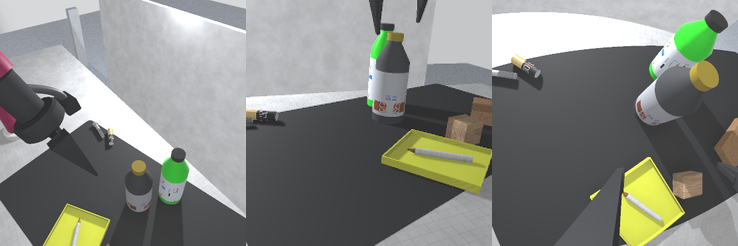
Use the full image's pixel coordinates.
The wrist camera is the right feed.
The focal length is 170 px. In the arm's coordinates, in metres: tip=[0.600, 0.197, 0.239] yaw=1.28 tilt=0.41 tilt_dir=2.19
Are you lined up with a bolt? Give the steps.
Bolt: at (498, 74)
Where the gripper would land: (620, 157)
Offset right in the picture ≈ -0.231 m
Offset up in the picture ≈ 0.142 m
Picture right, in the arm's axes = (cos(yaw), sin(yaw)) = (cos(1.28), sin(1.28)) = (0.287, 0.958)
Picture up, in the arm's axes = (-sin(yaw), cos(yaw)) = (-0.958, 0.287)
Move = offset right * picture right + offset up * picture up = -0.231 * (0.287, 0.958) + 0.142 * (-0.958, 0.287) = (-0.202, -0.181) m
New position = tip + move = (0.600, 0.197) + (-0.202, -0.181) = (0.398, 0.016) m
Distance to move = sqrt((-0.202)^2 + (-0.181)^2) = 0.271 m
Lined up (within 0.02 m)? 0.271 >= 0.02, so no
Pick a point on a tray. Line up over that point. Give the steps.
Tray: at (651, 196)
Where the gripper would land: (620, 157)
Offset right in the picture ≈ 0.055 m
Offset up in the picture ≈ -0.074 m
Picture right, in the arm's axes = (cos(yaw), sin(yaw)) = (cos(1.28), sin(1.28)) = (0.287, 0.958)
Picture up, in the arm's axes = (-sin(yaw), cos(yaw)) = (-0.958, 0.287)
Move = offset right * picture right + offset up * picture up = 0.055 * (0.287, 0.958) + (-0.074) * (-0.958, 0.287) = (0.087, 0.031) m
New position = tip + move = (0.600, 0.197) + (0.087, 0.031) = (0.687, 0.228) m
Distance to move = sqrt(0.087^2 + 0.031^2) = 0.092 m
Lined up already (within 0.02 m)? 0.092 >= 0.02, so no
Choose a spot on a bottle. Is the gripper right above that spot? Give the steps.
Bottle: at (675, 93)
Where the gripper would land: (620, 157)
Offset right in the picture ≈ 0.035 m
Offset up in the picture ≈ 0.073 m
Picture right, in the arm's axes = (cos(yaw), sin(yaw)) = (cos(1.28), sin(1.28)) = (0.287, 0.958)
Picture up, in the arm's axes = (-sin(yaw), cos(yaw)) = (-0.958, 0.287)
Move = offset right * picture right + offset up * picture up = 0.035 * (0.287, 0.958) + 0.073 * (-0.958, 0.287) = (-0.060, 0.054) m
New position = tip + move = (0.600, 0.197) + (-0.060, 0.054) = (0.540, 0.251) m
Distance to move = sqrt((-0.060)^2 + 0.054^2) = 0.081 m
Lined up (within 0.02 m)? 0.081 >= 0.02, so no
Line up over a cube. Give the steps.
Cube: at (687, 184)
Where the gripper would land: (620, 157)
Offset right in the picture ≈ 0.107 m
Offset up in the picture ≈ -0.050 m
Picture right, in the arm's axes = (cos(yaw), sin(yaw)) = (cos(1.28), sin(1.28)) = (0.287, 0.958)
Picture up, in the arm's axes = (-sin(yaw), cos(yaw)) = (-0.958, 0.287)
Move = offset right * picture right + offset up * picture up = 0.107 * (0.287, 0.958) + (-0.050) * (-0.958, 0.287) = (0.079, 0.088) m
New position = tip + move = (0.600, 0.197) + (0.079, 0.088) = (0.679, 0.285) m
Distance to move = sqrt(0.079^2 + 0.088^2) = 0.118 m
Lined up already (within 0.02 m)? 0.118 >= 0.02, so no
